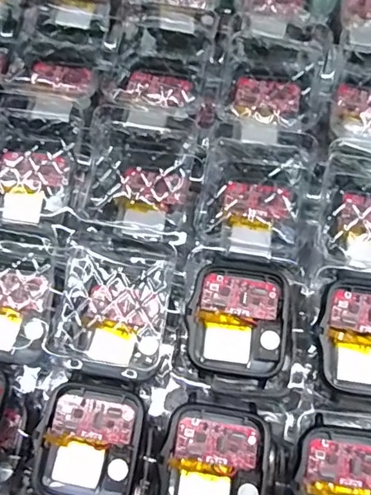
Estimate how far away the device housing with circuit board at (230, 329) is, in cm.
19.6
